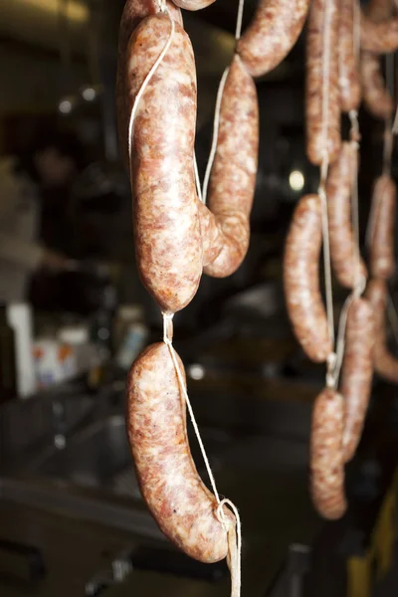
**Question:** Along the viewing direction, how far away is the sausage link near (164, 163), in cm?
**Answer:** About 44.4 cm.

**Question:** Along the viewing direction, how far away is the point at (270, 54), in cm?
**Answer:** About 57.4 cm.

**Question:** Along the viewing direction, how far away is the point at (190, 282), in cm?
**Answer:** About 46.3 cm.

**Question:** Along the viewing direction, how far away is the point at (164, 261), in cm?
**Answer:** About 45.4 cm.

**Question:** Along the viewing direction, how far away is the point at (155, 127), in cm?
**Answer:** About 44.2 cm.

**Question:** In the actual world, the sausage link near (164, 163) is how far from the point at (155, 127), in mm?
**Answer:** About 17 mm.

